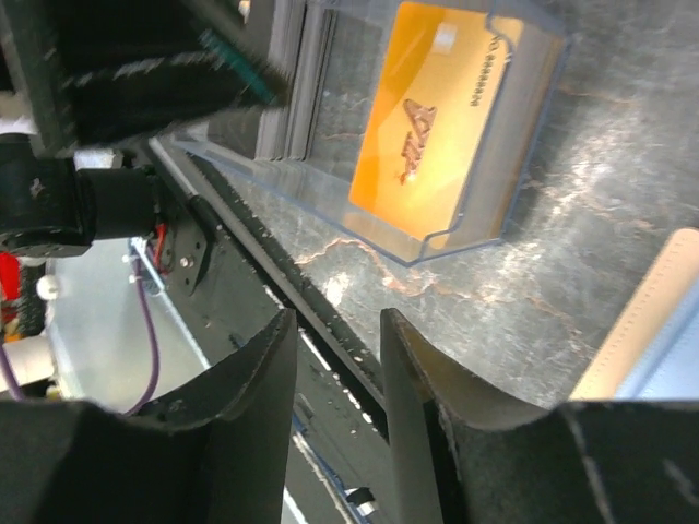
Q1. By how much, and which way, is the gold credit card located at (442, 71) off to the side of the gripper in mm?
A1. Right 39 mm.

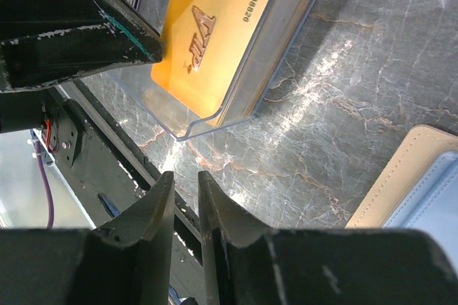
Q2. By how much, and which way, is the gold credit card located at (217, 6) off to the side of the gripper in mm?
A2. Right 15 mm.

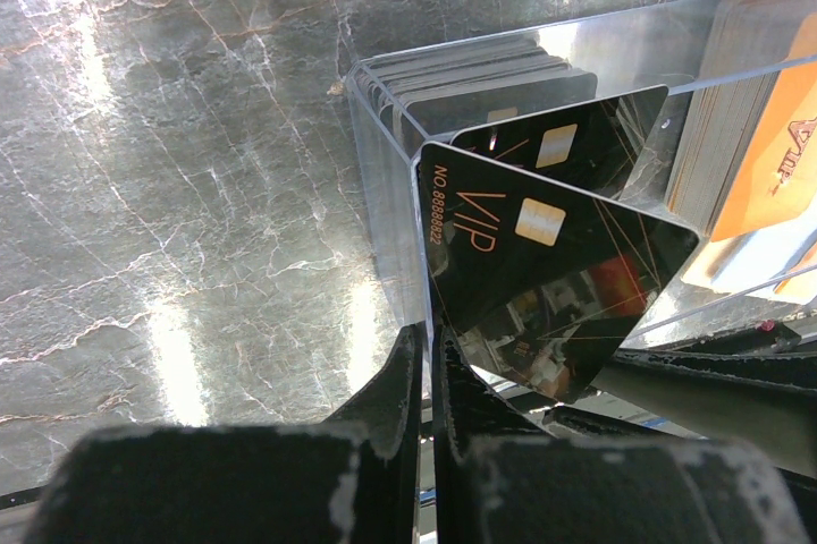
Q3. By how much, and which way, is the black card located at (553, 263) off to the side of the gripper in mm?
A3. Right 30 mm.

